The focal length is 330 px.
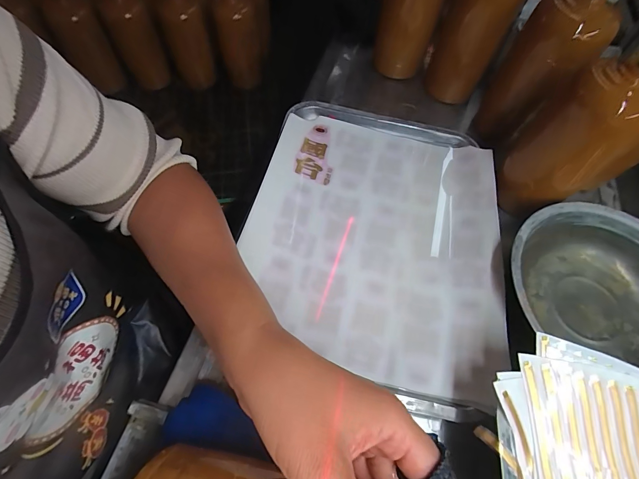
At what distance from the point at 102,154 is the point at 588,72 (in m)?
0.418

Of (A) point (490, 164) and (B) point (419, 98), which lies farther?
(B) point (419, 98)

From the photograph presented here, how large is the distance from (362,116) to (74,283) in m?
0.373

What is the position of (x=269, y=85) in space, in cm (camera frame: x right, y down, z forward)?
(-10.7, -32.9, 71.2)

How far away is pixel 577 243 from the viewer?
36.9 cm

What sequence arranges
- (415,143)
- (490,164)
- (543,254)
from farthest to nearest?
(415,143)
(490,164)
(543,254)

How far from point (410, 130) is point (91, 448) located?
1.535ft

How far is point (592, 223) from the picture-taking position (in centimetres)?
36.7

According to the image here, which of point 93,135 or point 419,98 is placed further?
point 419,98

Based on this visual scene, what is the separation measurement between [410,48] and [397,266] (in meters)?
0.403

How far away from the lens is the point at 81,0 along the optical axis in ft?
2.413

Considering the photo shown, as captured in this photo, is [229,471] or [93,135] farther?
[93,135]

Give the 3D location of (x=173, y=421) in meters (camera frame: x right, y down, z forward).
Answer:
(-0.103, 0.128, 0.236)

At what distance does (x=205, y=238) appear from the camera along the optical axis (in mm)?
251

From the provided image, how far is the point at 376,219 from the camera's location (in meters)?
0.383

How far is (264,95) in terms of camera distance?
0.697 m

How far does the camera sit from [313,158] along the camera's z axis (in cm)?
41.9

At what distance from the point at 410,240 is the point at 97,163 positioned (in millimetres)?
302

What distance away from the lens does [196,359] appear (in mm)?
297

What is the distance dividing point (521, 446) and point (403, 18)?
54.1cm

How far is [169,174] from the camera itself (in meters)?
0.289

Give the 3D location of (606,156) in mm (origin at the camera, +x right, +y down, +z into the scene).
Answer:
(278, -80, 324)

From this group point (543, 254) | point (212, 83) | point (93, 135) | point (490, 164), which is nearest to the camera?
point (93, 135)
